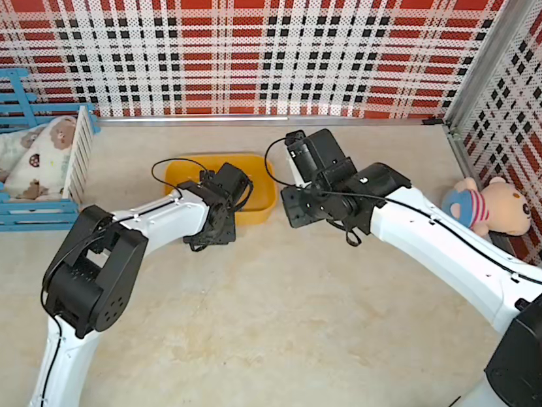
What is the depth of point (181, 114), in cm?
129.8
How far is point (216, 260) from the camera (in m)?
0.98
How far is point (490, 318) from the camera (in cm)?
48.0
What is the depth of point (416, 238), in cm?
53.4
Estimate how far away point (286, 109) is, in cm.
127.9
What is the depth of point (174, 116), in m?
1.31
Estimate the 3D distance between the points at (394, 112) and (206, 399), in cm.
85.5
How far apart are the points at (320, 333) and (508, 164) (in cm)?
58.7
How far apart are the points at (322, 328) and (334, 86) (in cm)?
61.7
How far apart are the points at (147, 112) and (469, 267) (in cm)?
94.5
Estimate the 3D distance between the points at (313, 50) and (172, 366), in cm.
76.2
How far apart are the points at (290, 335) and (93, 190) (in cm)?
53.7
